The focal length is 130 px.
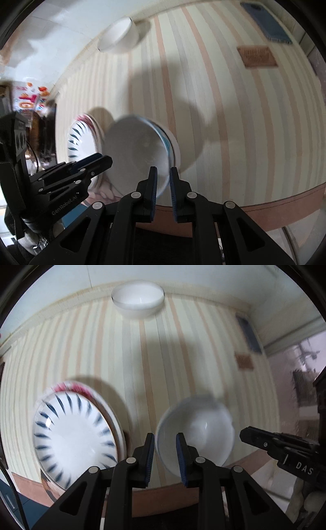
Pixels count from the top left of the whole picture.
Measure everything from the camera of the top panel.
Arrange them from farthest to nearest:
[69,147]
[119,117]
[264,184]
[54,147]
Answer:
[54,147], [69,147], [119,117], [264,184]

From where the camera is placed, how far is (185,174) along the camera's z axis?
8.82 inches

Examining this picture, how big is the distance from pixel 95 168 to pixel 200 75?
22.9cm

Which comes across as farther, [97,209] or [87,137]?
[87,137]

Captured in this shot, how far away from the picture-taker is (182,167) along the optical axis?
0.227 metres

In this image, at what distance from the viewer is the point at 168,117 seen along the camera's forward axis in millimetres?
235

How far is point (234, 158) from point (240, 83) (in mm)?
131

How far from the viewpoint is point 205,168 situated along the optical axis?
20.8 centimetres

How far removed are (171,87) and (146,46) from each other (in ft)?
0.477

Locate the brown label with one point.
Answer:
[257,56]

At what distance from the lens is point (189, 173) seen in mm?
221

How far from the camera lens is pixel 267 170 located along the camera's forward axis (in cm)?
15.7

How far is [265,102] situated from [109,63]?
402 millimetres

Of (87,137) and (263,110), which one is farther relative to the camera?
(87,137)

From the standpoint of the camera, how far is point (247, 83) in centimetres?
16.8

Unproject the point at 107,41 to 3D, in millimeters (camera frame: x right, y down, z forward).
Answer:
(-155, -272, 252)

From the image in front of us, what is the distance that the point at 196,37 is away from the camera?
199 millimetres

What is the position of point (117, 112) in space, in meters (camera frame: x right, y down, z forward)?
(-0.109, -0.061, 0.291)
